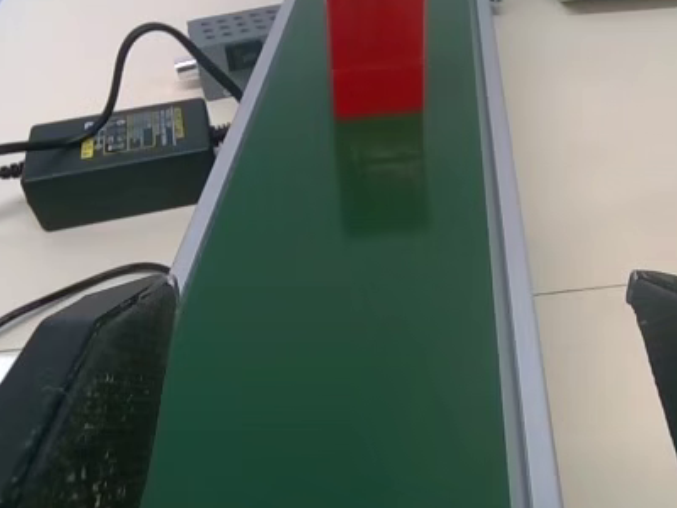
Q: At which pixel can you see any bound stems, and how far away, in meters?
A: not in frame
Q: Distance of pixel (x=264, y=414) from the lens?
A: about 0.145 m
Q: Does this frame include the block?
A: yes
